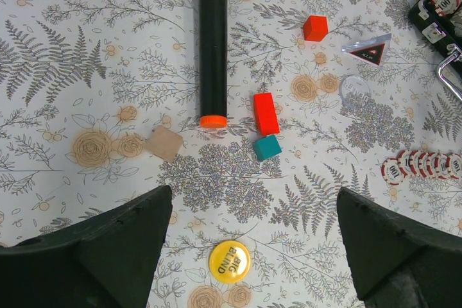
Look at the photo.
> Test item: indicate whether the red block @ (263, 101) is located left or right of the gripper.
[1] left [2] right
2
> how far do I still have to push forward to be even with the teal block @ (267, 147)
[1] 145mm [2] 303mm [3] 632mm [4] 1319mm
1
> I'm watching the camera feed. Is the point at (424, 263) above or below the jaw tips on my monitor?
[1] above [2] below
2
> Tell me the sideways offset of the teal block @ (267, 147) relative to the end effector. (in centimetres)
1.6cm to the right
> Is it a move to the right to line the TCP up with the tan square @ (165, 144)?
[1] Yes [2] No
2
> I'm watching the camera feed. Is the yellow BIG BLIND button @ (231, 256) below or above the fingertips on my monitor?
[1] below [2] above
1
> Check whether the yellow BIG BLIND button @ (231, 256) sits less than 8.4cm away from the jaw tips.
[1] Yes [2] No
2
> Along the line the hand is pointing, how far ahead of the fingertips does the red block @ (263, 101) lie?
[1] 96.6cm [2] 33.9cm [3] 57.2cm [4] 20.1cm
4
